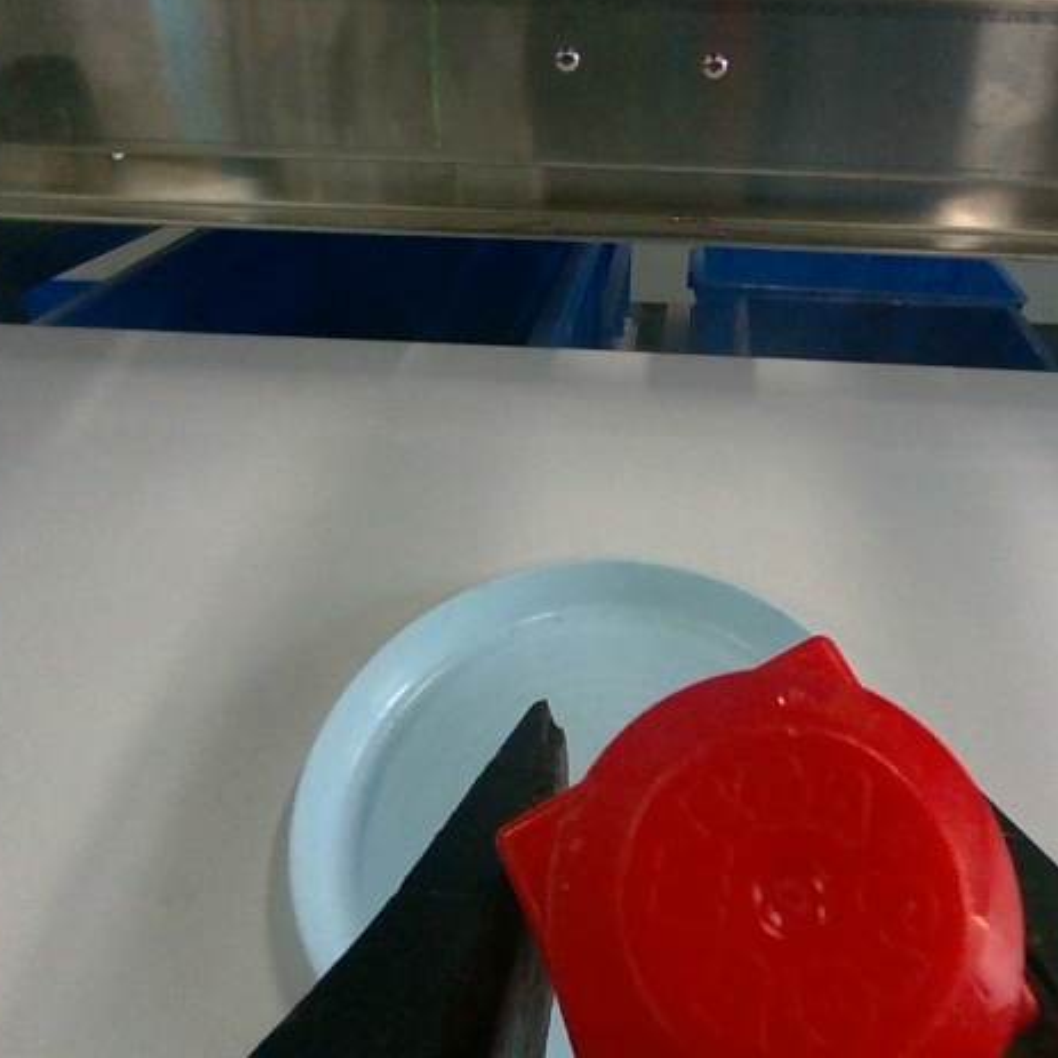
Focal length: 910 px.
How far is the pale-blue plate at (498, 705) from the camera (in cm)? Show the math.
Real size ≈ 16.4 cm
Opposite edges: (288, 852), (691, 572)
Size in the image = √((691 − 288)² + (852 − 572)²) = 491 px
Distance from the camera = focal length × real size / size in the image = 910 × 16.4 / 491 = 30.4 cm
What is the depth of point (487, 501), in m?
0.39
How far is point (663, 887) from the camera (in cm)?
6.3
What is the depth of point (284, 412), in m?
0.44
